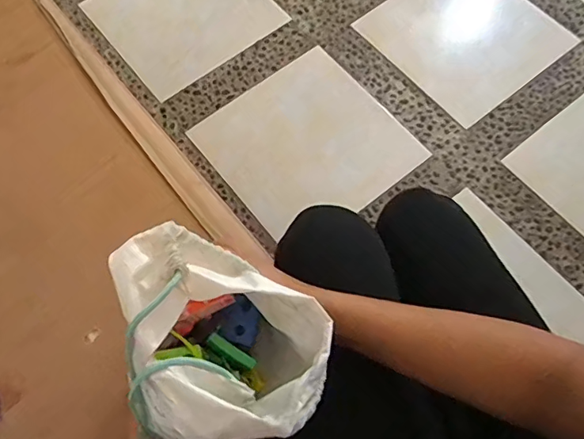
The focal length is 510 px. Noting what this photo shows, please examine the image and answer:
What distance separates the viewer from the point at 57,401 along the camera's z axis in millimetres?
618

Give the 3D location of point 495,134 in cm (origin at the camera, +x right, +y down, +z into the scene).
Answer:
(47.0, -19.7, 119.0)

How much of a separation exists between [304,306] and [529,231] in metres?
0.814

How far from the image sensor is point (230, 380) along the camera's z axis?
0.384 metres

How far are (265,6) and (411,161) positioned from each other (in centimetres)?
57.9

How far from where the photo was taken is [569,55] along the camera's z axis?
4.181ft

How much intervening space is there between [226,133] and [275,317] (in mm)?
753

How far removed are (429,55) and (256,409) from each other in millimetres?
1083

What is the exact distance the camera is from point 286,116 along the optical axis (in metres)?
1.150

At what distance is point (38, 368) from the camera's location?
627mm

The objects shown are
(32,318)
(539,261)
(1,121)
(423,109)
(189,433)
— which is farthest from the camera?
(423,109)

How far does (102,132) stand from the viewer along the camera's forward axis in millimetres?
750

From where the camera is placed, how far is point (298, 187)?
3.851ft

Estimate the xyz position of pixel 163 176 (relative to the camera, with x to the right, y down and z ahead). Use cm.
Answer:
(-18.4, -6.2, 72.5)

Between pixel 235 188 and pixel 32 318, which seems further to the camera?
pixel 235 188

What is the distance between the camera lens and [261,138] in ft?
3.792

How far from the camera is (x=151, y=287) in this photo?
380 mm

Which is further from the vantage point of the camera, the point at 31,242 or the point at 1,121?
the point at 1,121

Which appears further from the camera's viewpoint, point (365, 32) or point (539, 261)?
point (365, 32)

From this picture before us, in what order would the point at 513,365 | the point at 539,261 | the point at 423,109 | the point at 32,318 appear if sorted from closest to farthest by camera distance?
the point at 513,365 → the point at 32,318 → the point at 539,261 → the point at 423,109

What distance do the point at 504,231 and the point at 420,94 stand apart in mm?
379

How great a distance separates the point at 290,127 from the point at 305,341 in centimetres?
76.5
